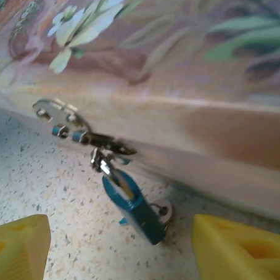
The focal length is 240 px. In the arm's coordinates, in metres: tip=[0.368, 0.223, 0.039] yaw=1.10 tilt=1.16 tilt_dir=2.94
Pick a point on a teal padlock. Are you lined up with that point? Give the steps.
Teal padlock: at (135, 207)
Where the gripper would land if lowered vertically: (155, 241)
Gap right in the picture ≈ 0.012 m, after correcting for the viewing angle (in raw pixels, the point is left of the landing spot)
Gap up in the picture ≈ 0.003 m
Picture right, in the arm's axes = (cos(yaw), sin(yaw)) = (cos(1.10), sin(1.10)) = (0.454, 0.891)
Picture up, in the arm's axes = (-sin(yaw), cos(yaw)) = (-0.891, 0.454)
Move = gap right * picture right + gap up * picture up = 0.012 * (0.454, 0.891) + 0.003 * (-0.891, 0.454) = (0.003, 0.012) m
Target = tip + move = (0.368, 0.223) + (0.003, 0.012) = (0.371, 0.235) m
Length of the move = sqrt(0.003^2 + 0.012^2) = 0.012 m
Lined up (within 0.02 m)? 0.012 < 0.02, so yes
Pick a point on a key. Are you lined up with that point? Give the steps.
Key: at (163, 211)
Where the gripper would land if lowered vertically: (155, 241)
Gap right in the picture ≈ 0.007 m
Gap up in the picture ≈ 0.013 m
Picture right, in the arm's axes = (cos(yaw), sin(yaw)) = (cos(1.10), sin(1.10)) = (0.454, 0.891)
Picture up, in the arm's axes = (-sin(yaw), cos(yaw)) = (-0.891, 0.454)
Move = gap right * picture right + gap up * picture up = 0.007 * (0.454, 0.891) + 0.013 * (-0.891, 0.454) = (-0.008, 0.012) m
Target = tip + move = (0.368, 0.223) + (-0.008, 0.012) = (0.360, 0.235) m
Length of the move = sqrt((-0.008)^2 + 0.012^2) = 0.014 m
Lined up (within 0.02 m)? 0.014 < 0.02, so yes
